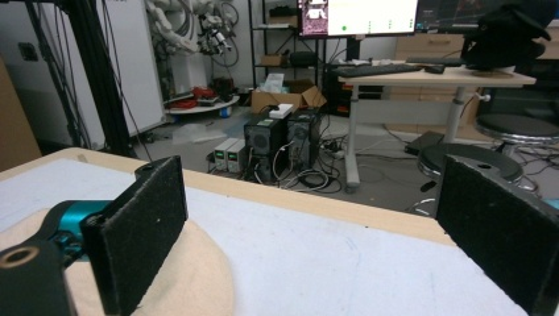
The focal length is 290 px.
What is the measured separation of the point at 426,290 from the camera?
270mm

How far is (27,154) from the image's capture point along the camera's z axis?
5.341 ft

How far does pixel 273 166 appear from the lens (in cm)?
169.9

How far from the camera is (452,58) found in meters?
1.597

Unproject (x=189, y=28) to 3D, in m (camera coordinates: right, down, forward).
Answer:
(-0.870, -1.246, 2.745)

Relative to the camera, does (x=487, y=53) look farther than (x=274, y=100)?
No

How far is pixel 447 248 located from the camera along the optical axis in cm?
31.9

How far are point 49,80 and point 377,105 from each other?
2.072m

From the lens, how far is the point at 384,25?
4.945 feet

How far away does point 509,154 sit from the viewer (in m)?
1.320

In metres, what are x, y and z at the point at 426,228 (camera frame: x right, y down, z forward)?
(0.191, 0.092, 0.371)

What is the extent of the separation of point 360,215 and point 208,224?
207 millimetres

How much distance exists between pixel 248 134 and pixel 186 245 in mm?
1384

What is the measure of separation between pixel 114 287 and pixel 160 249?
20 millimetres

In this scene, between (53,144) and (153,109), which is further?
(153,109)

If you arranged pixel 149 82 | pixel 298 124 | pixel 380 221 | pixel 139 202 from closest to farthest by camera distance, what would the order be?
pixel 139 202 < pixel 380 221 < pixel 298 124 < pixel 149 82

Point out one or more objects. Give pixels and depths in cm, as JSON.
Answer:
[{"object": "cap", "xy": [191, 277], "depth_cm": 26.5}]

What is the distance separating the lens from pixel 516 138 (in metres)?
1.202
